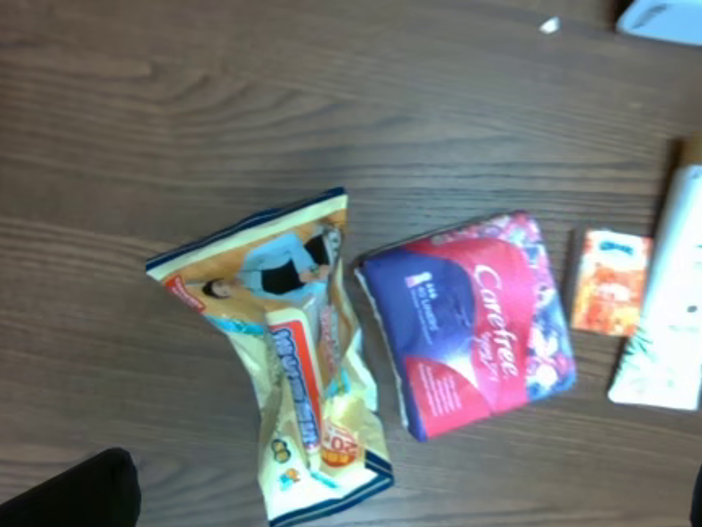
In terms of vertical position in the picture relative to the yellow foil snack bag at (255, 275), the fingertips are further down.
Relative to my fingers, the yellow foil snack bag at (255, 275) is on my left.
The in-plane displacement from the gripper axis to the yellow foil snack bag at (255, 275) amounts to 3.6 in left and 2.3 in down.
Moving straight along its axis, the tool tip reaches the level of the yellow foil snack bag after 8.8 in.
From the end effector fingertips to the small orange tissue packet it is 13.1 in.
